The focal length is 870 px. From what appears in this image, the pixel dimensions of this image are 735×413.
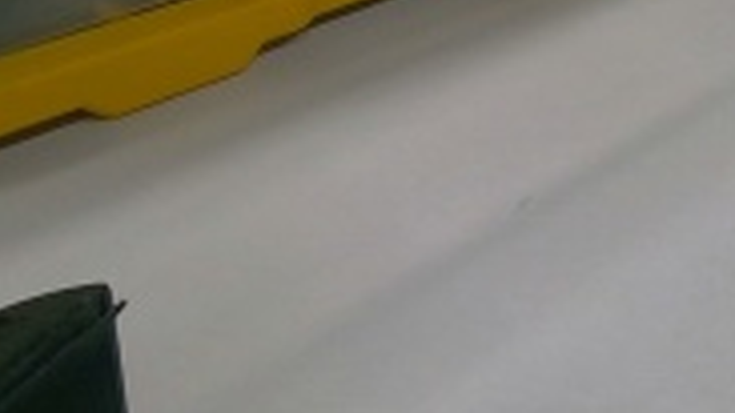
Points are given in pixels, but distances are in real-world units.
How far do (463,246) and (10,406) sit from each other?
18.4 cm

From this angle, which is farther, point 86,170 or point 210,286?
point 86,170

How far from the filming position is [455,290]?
0.234m

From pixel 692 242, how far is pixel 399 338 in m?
0.096

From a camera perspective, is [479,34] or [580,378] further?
[479,34]

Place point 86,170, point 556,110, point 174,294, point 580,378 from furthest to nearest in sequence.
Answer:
point 556,110
point 86,170
point 174,294
point 580,378

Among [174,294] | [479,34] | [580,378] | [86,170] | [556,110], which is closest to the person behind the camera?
[580,378]

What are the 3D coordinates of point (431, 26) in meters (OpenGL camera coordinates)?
(0.026, 0.069, -0.338)

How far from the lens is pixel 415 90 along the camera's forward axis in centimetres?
30.5

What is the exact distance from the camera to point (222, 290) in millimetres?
233

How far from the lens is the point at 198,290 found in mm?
233

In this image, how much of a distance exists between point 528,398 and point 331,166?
10.1 centimetres

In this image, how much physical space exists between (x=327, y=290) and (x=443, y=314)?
3.2 centimetres

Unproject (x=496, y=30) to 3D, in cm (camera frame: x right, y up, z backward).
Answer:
(5.0, 6.8, -33.6)

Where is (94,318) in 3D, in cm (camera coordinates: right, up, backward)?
(-2.6, -1.1, -8.5)

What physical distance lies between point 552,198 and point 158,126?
4.95 inches

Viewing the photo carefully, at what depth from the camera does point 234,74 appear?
0.307m

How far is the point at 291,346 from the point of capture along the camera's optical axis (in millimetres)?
219

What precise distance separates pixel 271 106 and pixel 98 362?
0.708ft

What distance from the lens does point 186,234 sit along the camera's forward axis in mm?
248

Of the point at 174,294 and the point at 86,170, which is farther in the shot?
the point at 86,170

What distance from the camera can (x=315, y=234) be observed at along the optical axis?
24.9 cm

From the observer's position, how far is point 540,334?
22.3cm
